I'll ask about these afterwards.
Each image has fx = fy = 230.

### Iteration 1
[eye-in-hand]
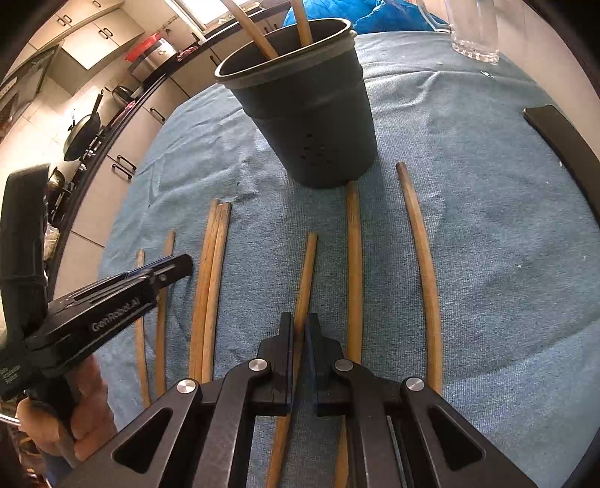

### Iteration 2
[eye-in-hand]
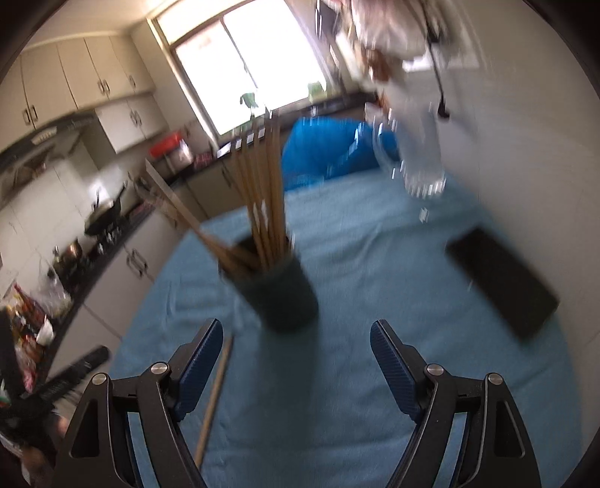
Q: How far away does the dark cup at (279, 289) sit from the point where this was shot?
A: Approximately 212 mm
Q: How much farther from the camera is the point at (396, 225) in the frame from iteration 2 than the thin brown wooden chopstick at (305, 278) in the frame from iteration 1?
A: 183 mm
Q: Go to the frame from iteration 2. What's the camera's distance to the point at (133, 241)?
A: Approximately 1019 mm
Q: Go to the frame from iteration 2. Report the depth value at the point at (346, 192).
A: Approximately 448 mm
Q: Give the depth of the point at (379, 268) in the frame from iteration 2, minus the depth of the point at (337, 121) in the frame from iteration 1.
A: 173 mm
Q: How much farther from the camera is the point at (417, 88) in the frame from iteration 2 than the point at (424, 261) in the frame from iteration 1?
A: 396 mm
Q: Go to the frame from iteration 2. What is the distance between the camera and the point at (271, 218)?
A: Approximately 230 mm
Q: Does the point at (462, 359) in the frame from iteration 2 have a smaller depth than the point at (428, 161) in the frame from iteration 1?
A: No
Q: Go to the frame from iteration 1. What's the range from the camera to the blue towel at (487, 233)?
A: Approximately 102 mm
